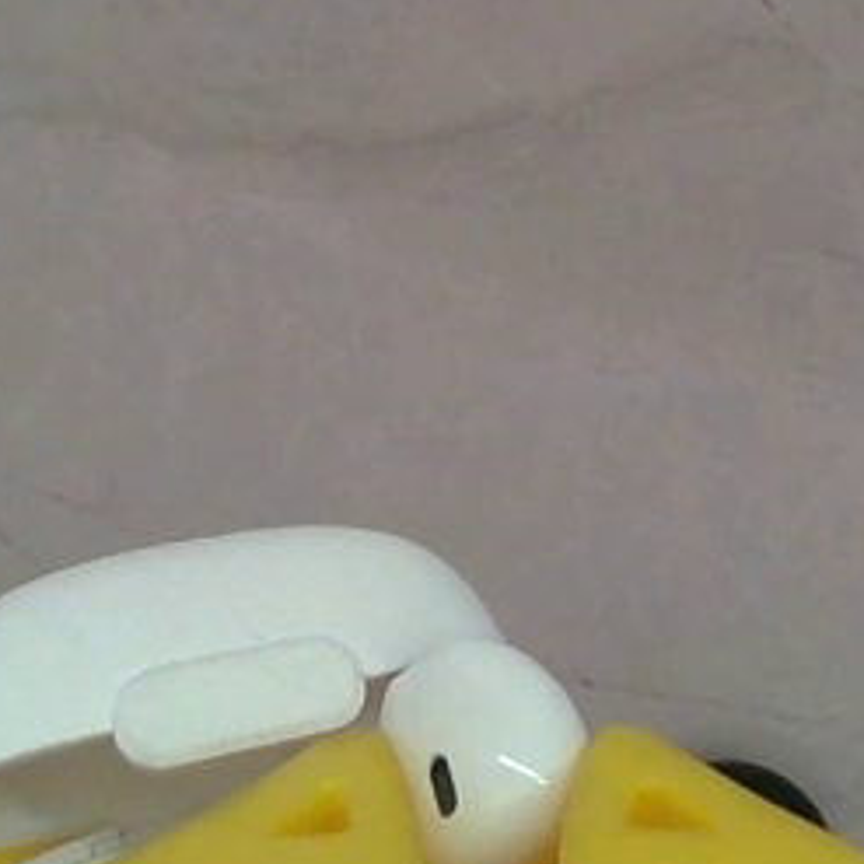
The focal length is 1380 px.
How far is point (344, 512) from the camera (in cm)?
36.4
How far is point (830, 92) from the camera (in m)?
0.378
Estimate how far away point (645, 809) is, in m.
0.081
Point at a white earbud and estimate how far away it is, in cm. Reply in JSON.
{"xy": [487, 736], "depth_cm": 8.6}
